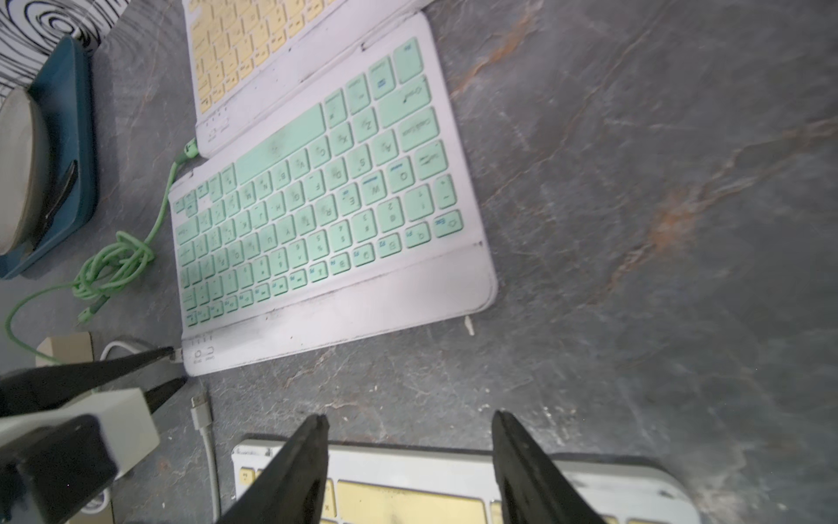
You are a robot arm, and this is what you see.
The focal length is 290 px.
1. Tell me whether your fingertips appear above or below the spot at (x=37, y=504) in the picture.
Above
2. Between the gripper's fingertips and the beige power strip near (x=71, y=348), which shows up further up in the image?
The beige power strip near (x=71, y=348)
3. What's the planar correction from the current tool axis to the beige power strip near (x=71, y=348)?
Left: 35.4 centimeters and down: 12.3 centimeters
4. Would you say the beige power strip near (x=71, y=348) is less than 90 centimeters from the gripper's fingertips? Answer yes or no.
Yes
